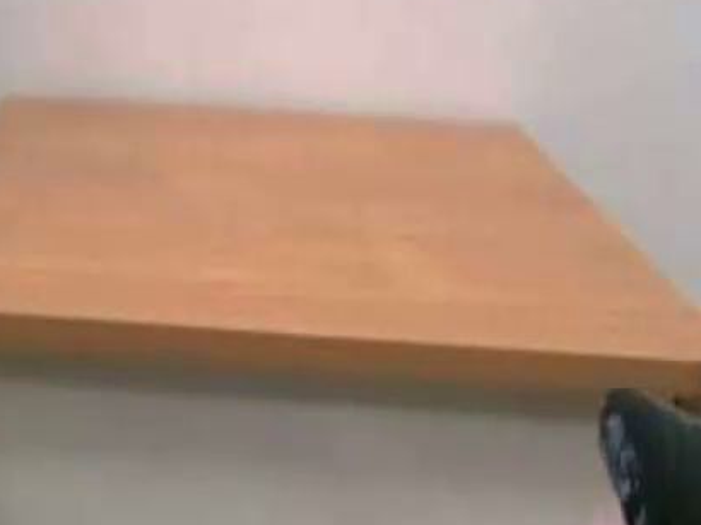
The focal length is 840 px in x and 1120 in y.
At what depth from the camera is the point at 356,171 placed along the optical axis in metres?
0.54

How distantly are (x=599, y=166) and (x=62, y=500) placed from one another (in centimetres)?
48.0

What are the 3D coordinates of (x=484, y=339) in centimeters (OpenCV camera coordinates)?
(5.2, 2.4, 34.8)

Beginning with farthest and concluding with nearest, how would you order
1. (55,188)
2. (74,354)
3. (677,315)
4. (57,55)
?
(57,55)
(55,188)
(677,315)
(74,354)

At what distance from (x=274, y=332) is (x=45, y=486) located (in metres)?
0.12

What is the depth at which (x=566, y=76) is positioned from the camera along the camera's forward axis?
677mm

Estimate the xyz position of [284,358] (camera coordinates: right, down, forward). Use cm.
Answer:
(-2.7, 2.9, 33.8)

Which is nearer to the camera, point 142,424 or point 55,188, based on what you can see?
point 142,424

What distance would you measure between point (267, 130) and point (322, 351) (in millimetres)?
287

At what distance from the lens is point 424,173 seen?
0.54m

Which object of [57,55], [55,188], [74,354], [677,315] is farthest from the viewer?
[57,55]

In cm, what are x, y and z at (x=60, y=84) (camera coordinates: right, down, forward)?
(-22.4, -10.4, 63.7)

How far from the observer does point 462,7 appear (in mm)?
657

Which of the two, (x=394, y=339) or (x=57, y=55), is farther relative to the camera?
(x=57, y=55)

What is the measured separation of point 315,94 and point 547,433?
339mm

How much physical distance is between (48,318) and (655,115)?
20.17 inches

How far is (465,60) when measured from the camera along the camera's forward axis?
0.67 metres

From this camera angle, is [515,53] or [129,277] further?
[515,53]

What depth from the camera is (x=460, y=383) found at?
367mm

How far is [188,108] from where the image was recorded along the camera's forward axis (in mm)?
637

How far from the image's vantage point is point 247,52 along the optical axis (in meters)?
0.65

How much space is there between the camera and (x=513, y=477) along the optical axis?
0.38 metres

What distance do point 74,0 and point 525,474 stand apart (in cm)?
43.3
